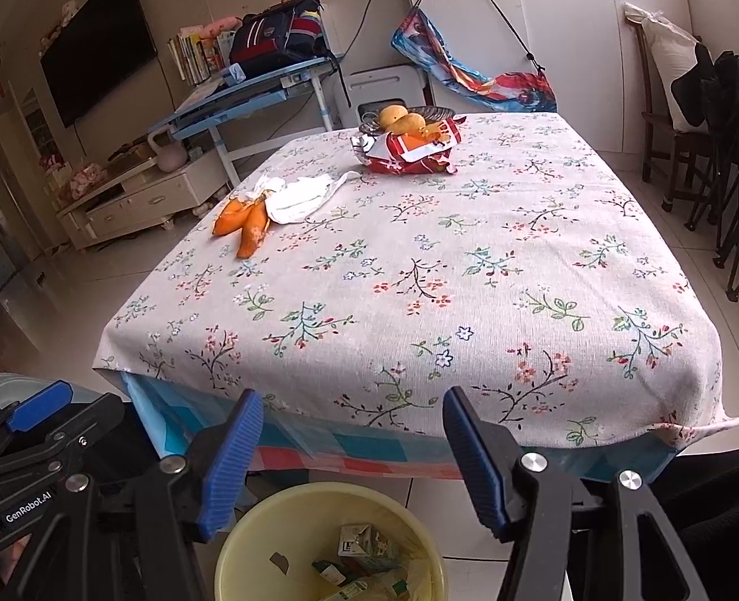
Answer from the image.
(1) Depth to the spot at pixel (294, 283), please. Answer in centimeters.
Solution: 25.9 cm
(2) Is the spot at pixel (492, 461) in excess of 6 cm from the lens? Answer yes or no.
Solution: Yes
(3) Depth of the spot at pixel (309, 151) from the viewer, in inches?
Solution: 21.2 in
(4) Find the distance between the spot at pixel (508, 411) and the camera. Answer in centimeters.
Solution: 17.5 cm
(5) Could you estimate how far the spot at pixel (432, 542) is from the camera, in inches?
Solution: 9.5 in
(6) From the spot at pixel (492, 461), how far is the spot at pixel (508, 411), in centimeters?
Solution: 11.2 cm
